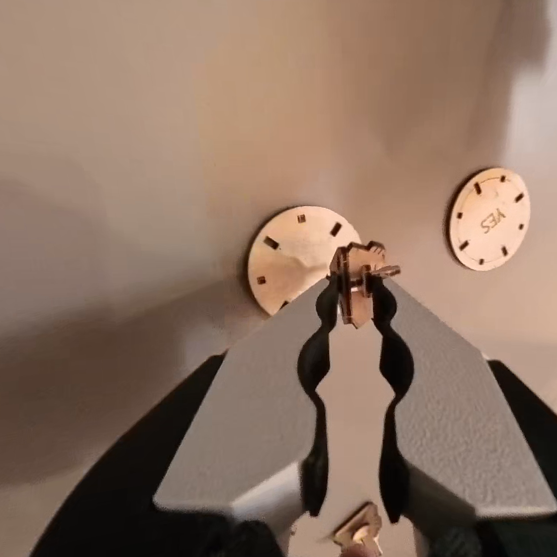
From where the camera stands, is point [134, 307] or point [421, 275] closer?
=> Point [134, 307]
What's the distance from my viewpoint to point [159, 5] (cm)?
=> 15.2 cm
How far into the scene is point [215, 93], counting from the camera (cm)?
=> 16.1 cm
